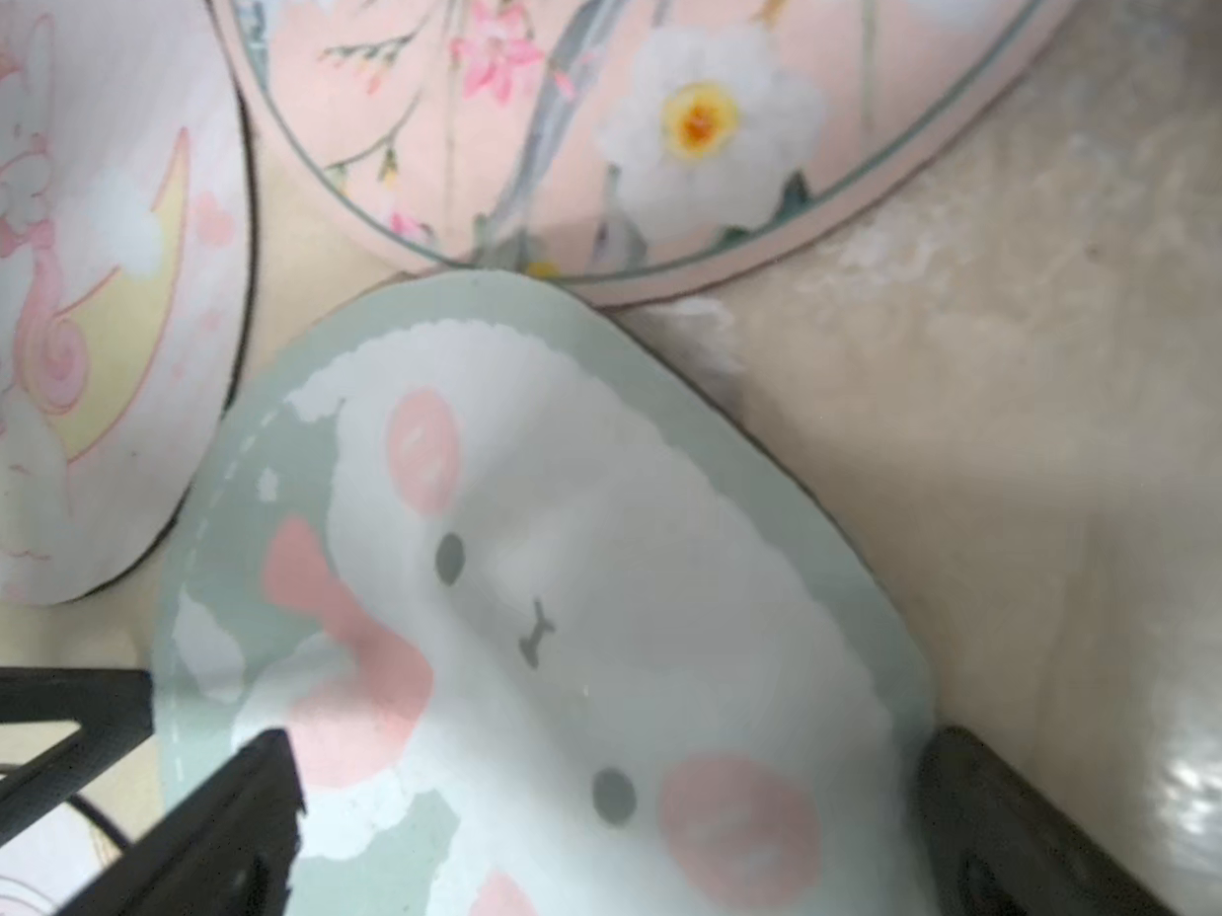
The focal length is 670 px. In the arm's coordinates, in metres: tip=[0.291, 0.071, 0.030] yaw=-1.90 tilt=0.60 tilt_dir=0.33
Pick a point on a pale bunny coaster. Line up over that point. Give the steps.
Pale bunny coaster: pixel (574, 653)
Spot straight below the gripper: (660, 719)
Offset right in the image ≈ -0.017 m
Offset up in the image ≈ 0.008 m
Image right, in the arm's axes = (cos(yaw), sin(yaw)) = (cos(-1.90), sin(-1.90)) = (-0.323, -0.946)
Image up, in the arm's axes = (-sin(yaw), cos(yaw)) = (0.946, -0.323)
Move = offset right × image right + offset up × image up = -0.017 × (-0.323, -0.946) + 0.008 × (0.946, -0.323) = (0.013, 0.013) m
Goal = tip + move = (0.291, 0.071) + (0.013, 0.013) = (0.304, 0.084) m
Distance to move = √(0.013² + 0.013²) = 0.018 m
Already lined up (within 0.02 m)? 0.018 < 0.02, so yes
